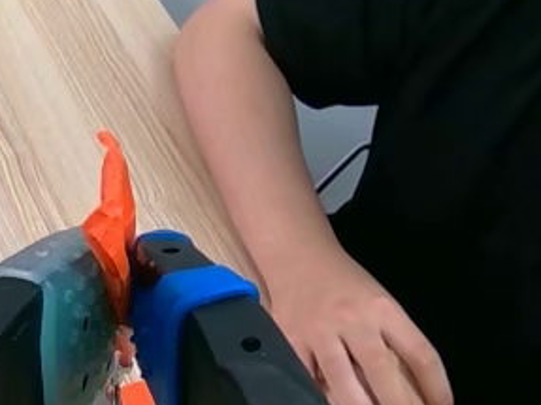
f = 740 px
Depth ordering question: the spot at pixel (80, 189) in front of the spot at pixel (402, 400) relative to the camera? -> No
Which is further into the scene, the spot at pixel (474, 210) or the spot at pixel (174, 334)? Answer in a sentence. -> It's the spot at pixel (474, 210).
Less than 8 inches between the lens and the spot at pixel (121, 291)? -> Yes
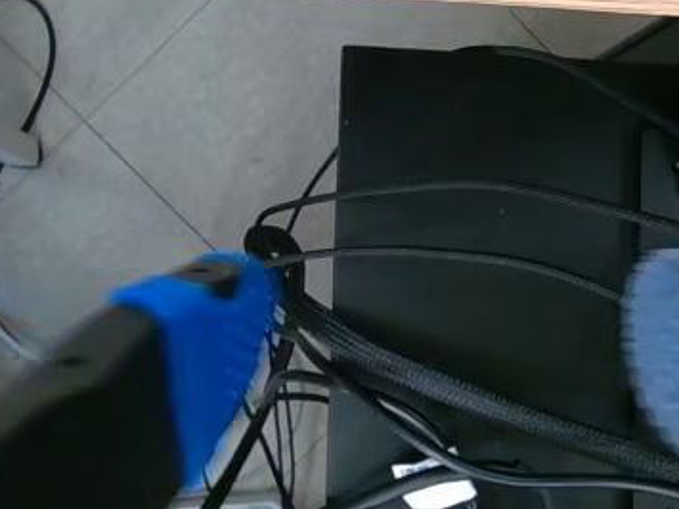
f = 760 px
Depth ordering question: the spot at pixel (647, 465) in front of the spot at pixel (37, 345) relative to the camera? -> Yes
Which is further into the scene, the spot at pixel (547, 330) or the spot at pixel (373, 6)? Answer in a sentence. -> It's the spot at pixel (373, 6).
Less than 15 inches between the lens and the spot at pixel (56, 71)? -> No
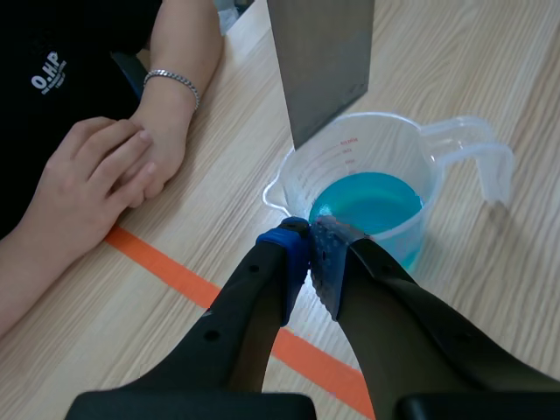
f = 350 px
Depth ordering question: the spot at pixel (457, 346) in front of the spot at pixel (546, 71) relative to the camera? -> Yes
Which is further into the scene, the spot at pixel (153, 350) or the spot at pixel (481, 306)? Answer in a sentence. -> It's the spot at pixel (153, 350).
Less than 20 inches between the lens and the spot at pixel (161, 290)? -> Yes
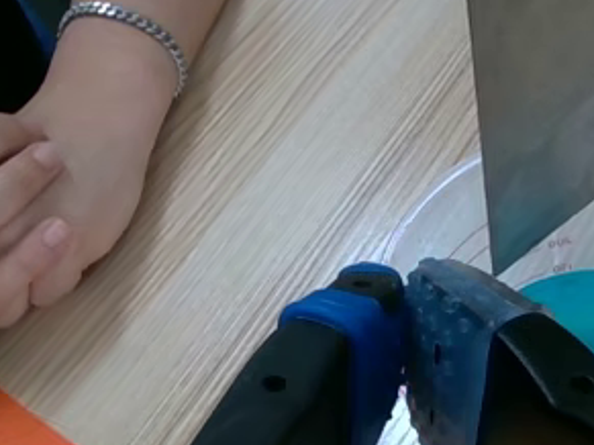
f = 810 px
Depth ordering question: the spot at pixel (466, 170) in front of the spot at pixel (129, 201) relative to the camera? -> Yes
Which is further into the scene, the spot at pixel (290, 80) or the spot at pixel (113, 323)? Answer in a sentence. -> It's the spot at pixel (290, 80).
Less than 6 inches between the lens and the spot at pixel (131, 319)? -> No
